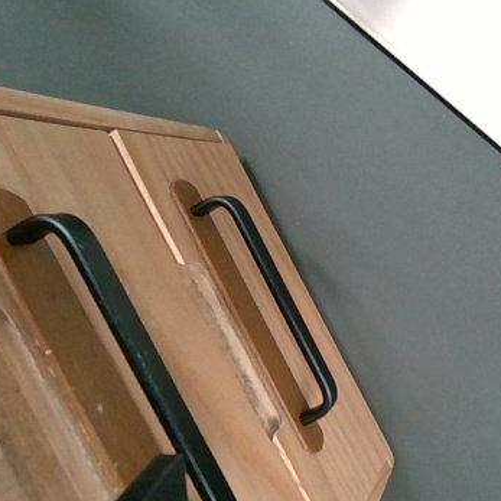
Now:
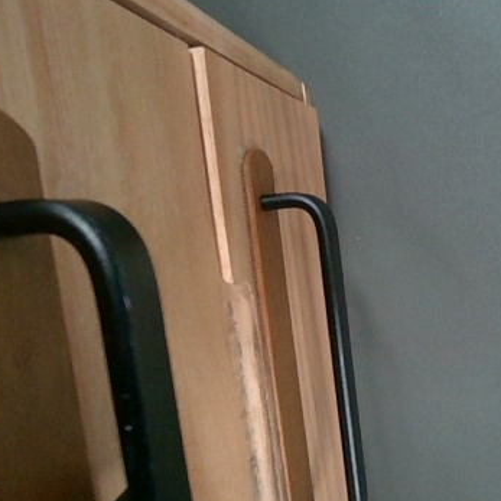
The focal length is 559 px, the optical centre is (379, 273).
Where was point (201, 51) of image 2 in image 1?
[116, 132]
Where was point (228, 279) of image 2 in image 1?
[181, 261]
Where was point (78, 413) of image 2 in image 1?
[91, 325]
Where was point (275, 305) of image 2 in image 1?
[227, 275]
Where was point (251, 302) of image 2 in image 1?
[207, 275]
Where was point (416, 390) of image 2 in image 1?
[381, 318]
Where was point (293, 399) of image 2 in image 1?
[264, 334]
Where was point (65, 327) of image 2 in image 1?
[70, 284]
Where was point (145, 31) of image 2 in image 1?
[73, 132]
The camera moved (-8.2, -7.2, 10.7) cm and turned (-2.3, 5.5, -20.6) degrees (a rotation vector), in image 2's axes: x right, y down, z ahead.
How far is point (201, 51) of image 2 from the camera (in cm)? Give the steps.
Same point in image 1: (116, 132)
Lens distortion: small
With the camera's turn undone = (116, 132) rotated by (2.3, -5.5, 20.6) degrees = (120, 2)
Shift in x = 120 - 201 = -81 px
Pixels from centre = 120 - 379 = -259 px
Depth = (focal length * move right - pixels from centre * move ahead) / shift = (559 * (-8.2) - (-259) * 10.7) / (-81) = (-4583.8 - (-2771.3)) / (-81) = -1812.5 / (-81) = 22.4 cm
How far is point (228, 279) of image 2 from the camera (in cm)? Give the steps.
Same point in image 1: (181, 261)
Lens distortion: small
With the camera's turn undone = (181, 261) rotated by (2.3, -5.5, 20.6) degrees = (140, 156)
Shift in y = 156 - 279 = -123 px
Pixels from centre = 156 - 273 = -117 px
Depth = (focal length * move down - pixels from centre * move ahead) / shift = (559 * (-7.2) - (-117) * 10.7) / (-123) = (-4024.8 - (-1251.9)) / (-123) = -2772.9 / (-123) = 22.5 cm
